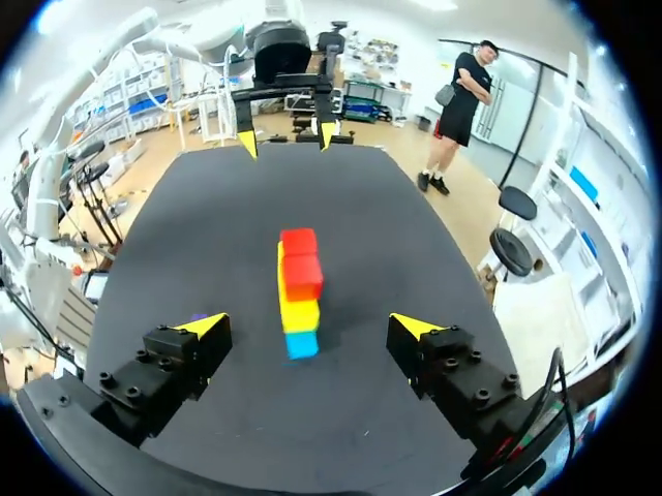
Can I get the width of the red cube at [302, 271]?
roughly 3 centimetres
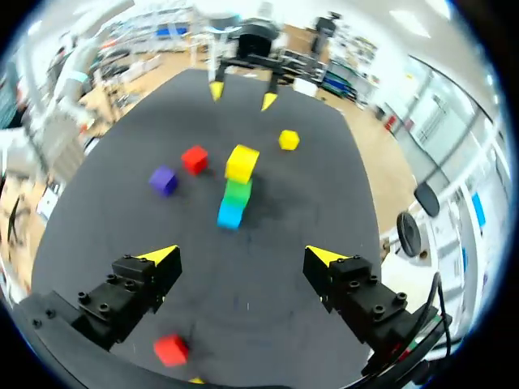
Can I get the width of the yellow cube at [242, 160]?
roughly 3 centimetres
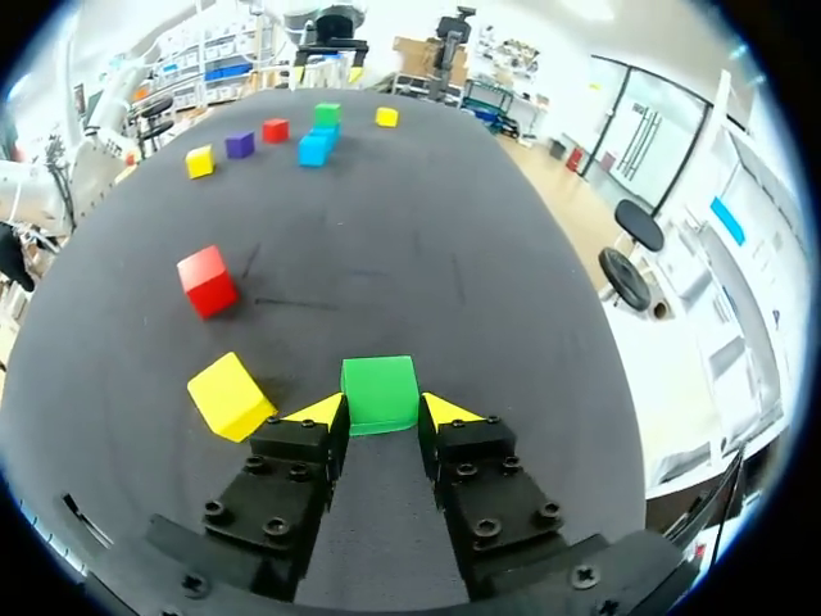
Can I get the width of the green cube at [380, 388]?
roughly 3 centimetres
